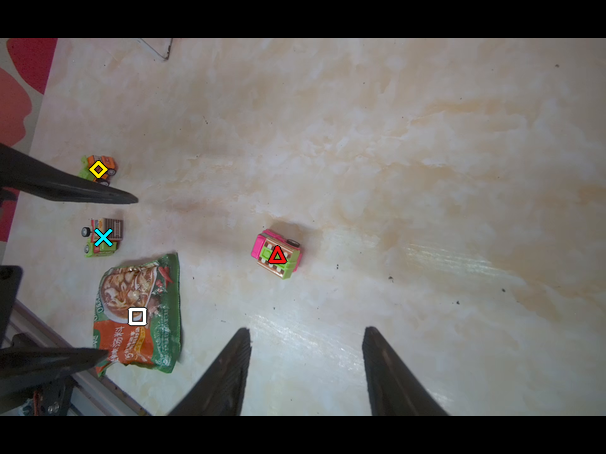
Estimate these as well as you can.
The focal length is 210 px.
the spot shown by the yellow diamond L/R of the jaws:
left
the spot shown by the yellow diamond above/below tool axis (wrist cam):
0.4 centimeters up
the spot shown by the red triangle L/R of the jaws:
left
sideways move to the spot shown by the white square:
20.6 centimeters to the left
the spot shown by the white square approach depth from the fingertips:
12.3 centimeters
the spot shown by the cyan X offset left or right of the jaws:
27.4 centimeters to the left
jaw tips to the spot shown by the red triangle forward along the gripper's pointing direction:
8.6 centimeters
